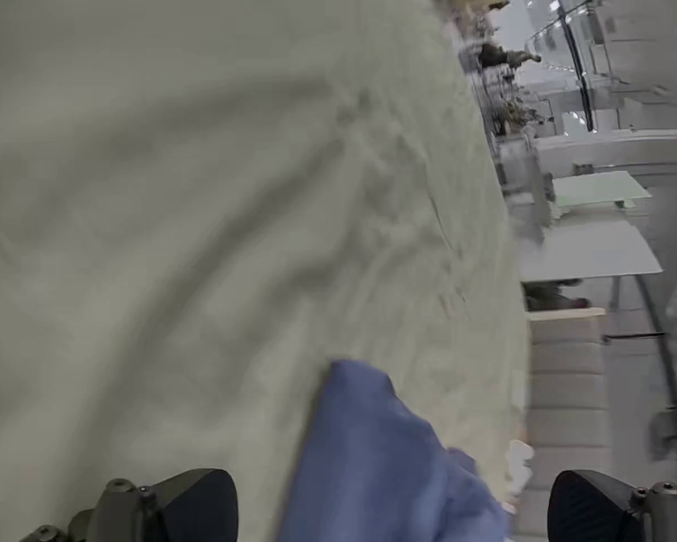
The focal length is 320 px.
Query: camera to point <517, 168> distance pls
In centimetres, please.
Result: Roughly 484.5 cm.
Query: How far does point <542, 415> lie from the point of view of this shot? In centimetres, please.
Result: Roughly 90.2 cm.
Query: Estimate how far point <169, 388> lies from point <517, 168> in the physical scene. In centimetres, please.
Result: Roughly 598.9 cm.
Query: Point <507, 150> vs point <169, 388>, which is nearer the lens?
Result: Point <169, 388>.
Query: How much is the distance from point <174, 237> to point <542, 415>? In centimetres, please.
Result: Roughly 123.6 cm.
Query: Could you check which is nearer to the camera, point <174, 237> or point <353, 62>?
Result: Point <174, 237>.
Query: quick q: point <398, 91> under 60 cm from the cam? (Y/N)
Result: Y.
